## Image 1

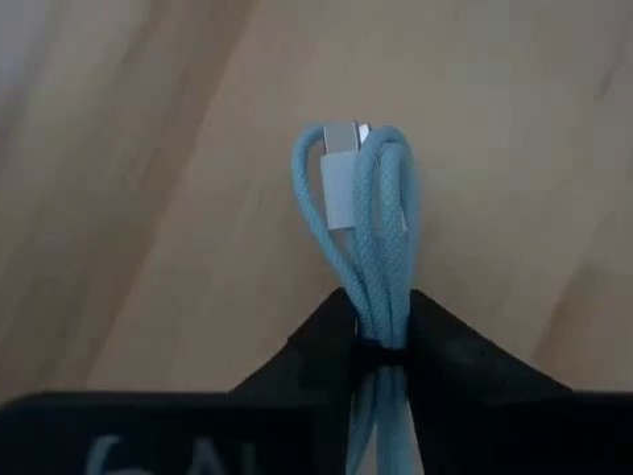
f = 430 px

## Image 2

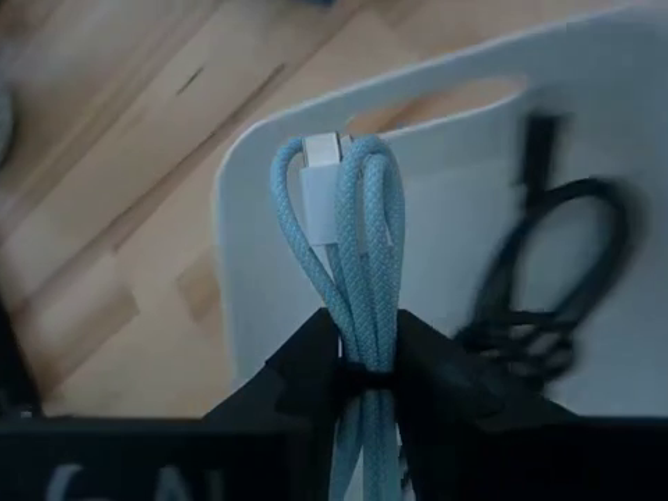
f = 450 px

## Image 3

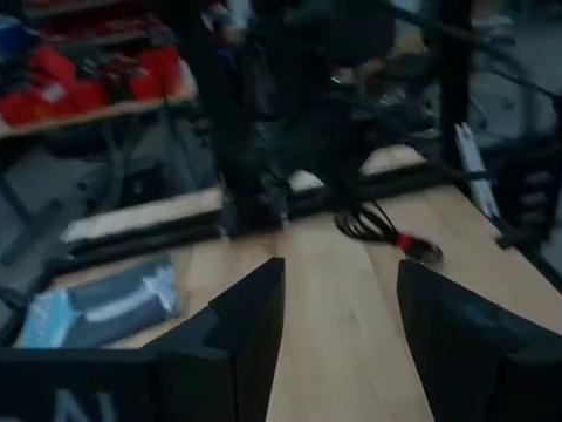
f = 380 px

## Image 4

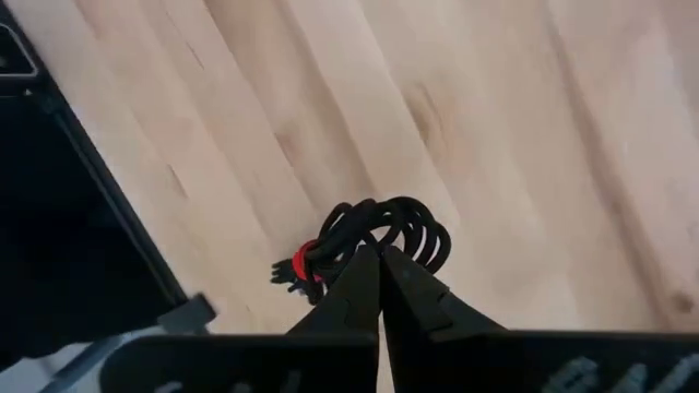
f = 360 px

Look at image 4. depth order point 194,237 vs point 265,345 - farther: Point 194,237.
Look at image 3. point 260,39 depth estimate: 13.1 inches.
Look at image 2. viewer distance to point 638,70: 6.8 inches.
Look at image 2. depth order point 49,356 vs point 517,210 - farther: Point 49,356.
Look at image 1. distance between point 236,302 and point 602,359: 3.8 inches.
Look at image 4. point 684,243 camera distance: 8.7 inches.
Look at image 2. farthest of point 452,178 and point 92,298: Point 92,298.
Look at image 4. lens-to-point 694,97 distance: 7.8 inches.
